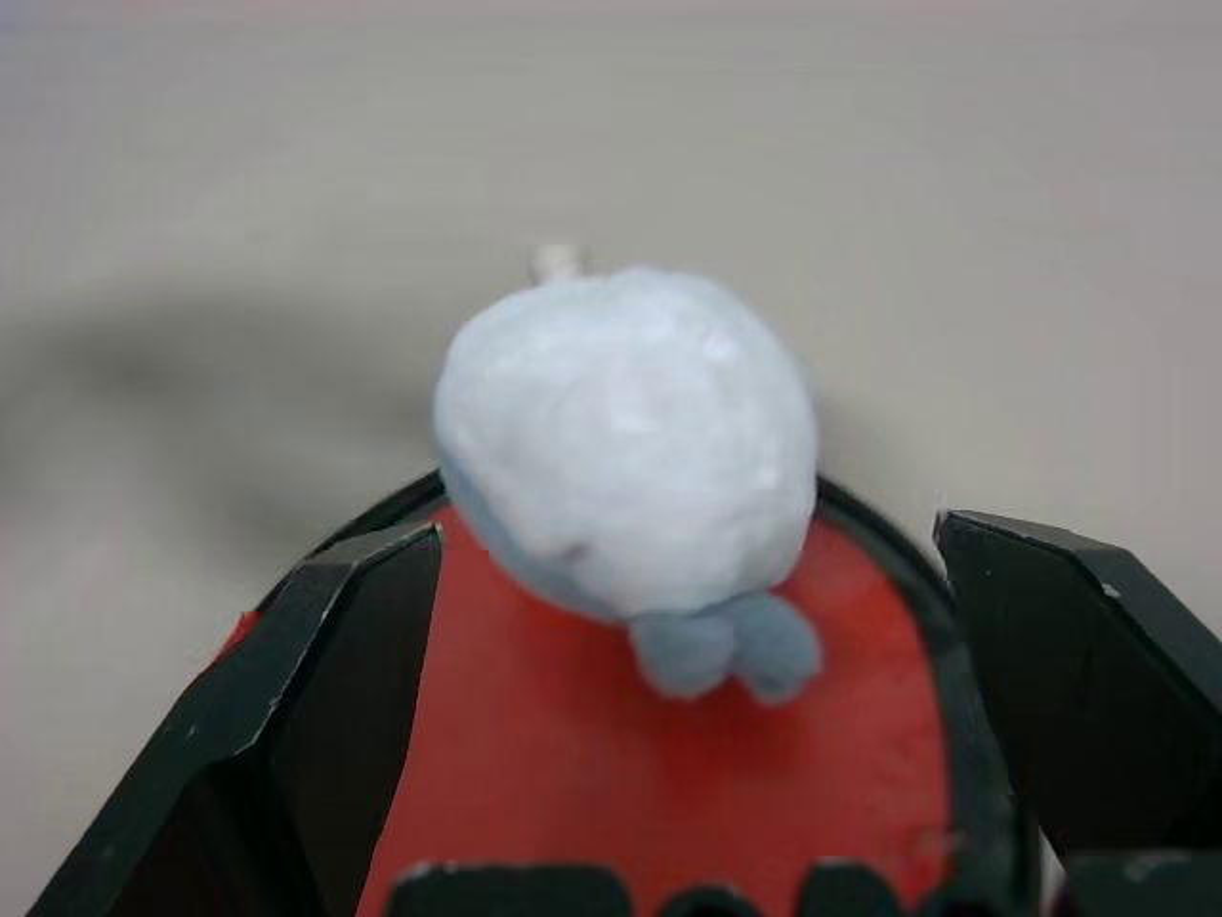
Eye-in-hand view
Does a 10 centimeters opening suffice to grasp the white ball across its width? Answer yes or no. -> Yes.
